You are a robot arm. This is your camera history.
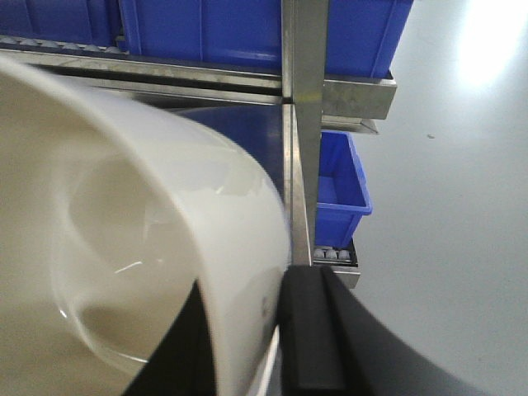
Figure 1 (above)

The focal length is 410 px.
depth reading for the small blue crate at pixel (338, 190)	48 inches
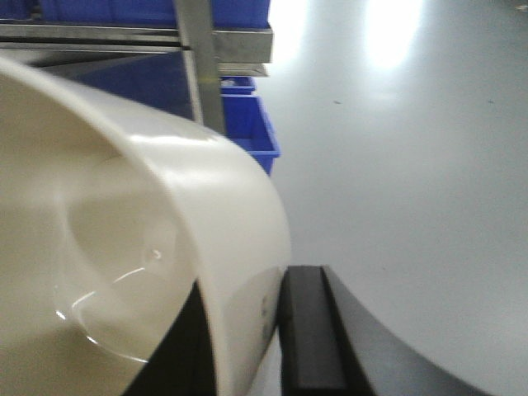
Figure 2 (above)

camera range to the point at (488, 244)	53 inches
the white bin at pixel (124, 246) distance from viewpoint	7 inches
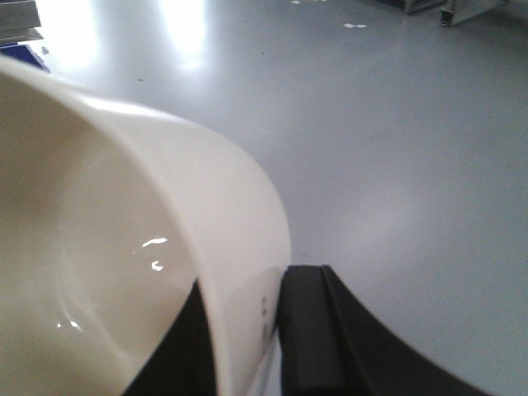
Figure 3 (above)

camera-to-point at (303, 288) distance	4 inches
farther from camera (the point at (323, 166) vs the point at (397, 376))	the point at (323, 166)
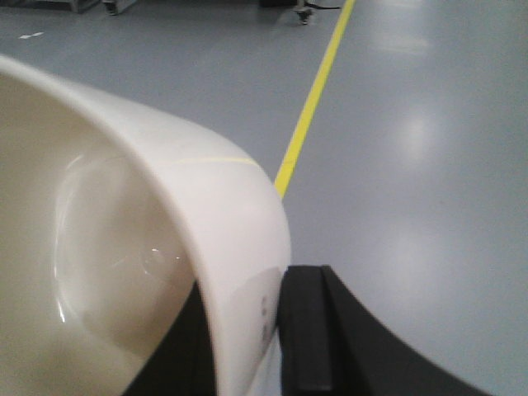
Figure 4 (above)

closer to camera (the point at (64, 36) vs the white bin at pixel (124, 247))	the white bin at pixel (124, 247)
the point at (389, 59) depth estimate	89 inches
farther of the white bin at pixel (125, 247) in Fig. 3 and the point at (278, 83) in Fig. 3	the point at (278, 83) in Fig. 3
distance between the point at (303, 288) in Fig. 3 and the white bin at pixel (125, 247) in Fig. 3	4 inches
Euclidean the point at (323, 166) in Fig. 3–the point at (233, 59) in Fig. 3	41 inches
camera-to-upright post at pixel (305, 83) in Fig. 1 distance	24 inches
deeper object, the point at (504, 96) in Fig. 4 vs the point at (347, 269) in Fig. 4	the point at (504, 96) in Fig. 4
